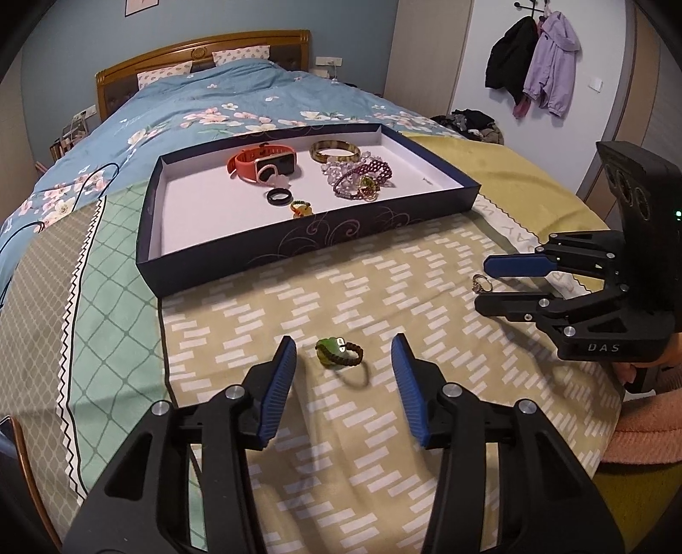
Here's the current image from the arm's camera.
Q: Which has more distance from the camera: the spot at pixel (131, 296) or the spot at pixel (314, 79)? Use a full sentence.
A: In this photo, of the spot at pixel (314, 79) and the spot at pixel (131, 296), the more distant one is the spot at pixel (314, 79).
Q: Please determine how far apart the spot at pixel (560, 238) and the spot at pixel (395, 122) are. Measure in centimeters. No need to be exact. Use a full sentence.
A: distance from the spot at pixel (560, 238) to the spot at pixel (395, 122) is roughly 78 cm
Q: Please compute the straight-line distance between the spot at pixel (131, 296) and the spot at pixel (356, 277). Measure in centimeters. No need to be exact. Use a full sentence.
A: Between the spot at pixel (131, 296) and the spot at pixel (356, 277), the distance is 16 cm.
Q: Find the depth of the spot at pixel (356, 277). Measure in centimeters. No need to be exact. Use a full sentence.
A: The camera sees the spot at pixel (356, 277) at a depth of 17 cm.
